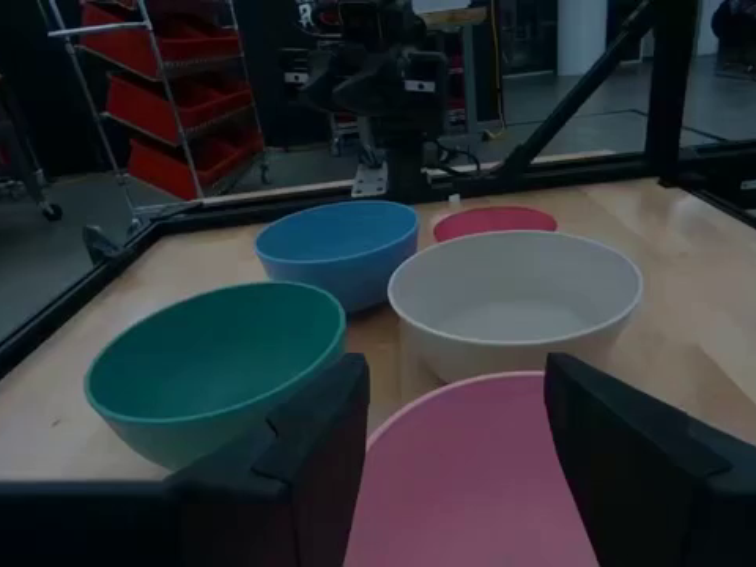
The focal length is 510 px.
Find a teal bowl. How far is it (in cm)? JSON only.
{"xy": [191, 377], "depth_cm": 35.4}
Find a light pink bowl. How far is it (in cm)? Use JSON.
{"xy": [465, 496], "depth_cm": 24.8}
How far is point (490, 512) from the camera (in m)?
0.252
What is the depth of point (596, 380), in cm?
9.1
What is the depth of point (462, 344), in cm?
29.4
